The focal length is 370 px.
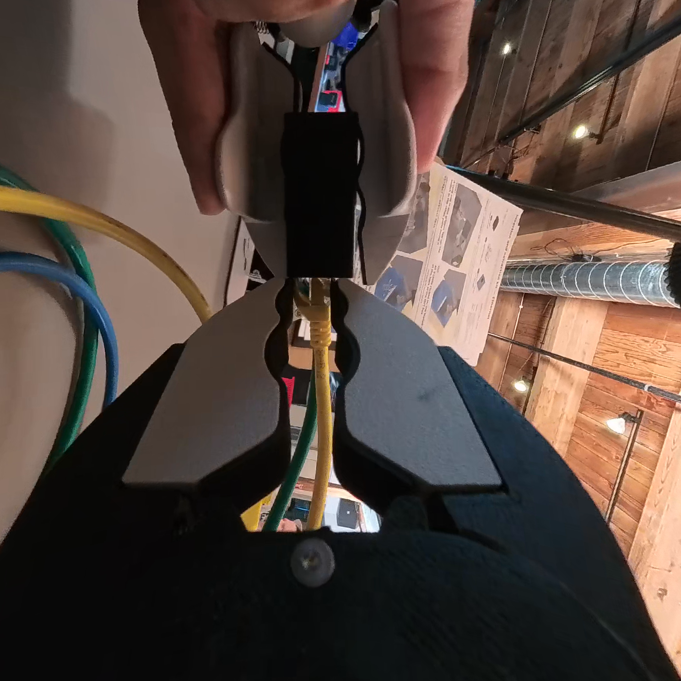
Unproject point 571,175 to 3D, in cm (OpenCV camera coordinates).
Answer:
(248.6, -180.7, 402.4)

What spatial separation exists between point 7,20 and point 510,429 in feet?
0.557

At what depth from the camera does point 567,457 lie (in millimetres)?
3603

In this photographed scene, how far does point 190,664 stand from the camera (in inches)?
1.74

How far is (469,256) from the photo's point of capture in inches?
25.24

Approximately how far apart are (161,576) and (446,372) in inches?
2.64

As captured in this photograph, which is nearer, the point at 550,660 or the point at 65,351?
the point at 550,660

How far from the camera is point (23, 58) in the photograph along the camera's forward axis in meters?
0.099

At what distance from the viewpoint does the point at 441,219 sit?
22.49 inches

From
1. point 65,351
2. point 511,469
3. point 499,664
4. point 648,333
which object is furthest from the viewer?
point 648,333

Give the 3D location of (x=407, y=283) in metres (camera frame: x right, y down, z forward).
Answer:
(0.101, -0.091, 0.564)

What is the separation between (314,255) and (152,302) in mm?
173

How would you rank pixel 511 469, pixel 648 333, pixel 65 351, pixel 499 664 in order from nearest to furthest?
pixel 499 664, pixel 511 469, pixel 65 351, pixel 648 333

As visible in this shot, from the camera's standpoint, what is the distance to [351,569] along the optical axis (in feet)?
0.174

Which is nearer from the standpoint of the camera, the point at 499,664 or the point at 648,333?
the point at 499,664

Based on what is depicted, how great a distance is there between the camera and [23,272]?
0.123 meters

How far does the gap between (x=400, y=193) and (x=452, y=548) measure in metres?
0.100

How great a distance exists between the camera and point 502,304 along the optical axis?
4.613m

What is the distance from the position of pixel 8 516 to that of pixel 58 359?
66 millimetres

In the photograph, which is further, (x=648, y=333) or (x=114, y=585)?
(x=648, y=333)

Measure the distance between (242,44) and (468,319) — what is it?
0.643 metres

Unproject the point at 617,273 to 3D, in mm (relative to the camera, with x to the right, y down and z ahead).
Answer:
(1667, -427, 2338)

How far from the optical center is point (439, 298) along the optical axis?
2.019 ft
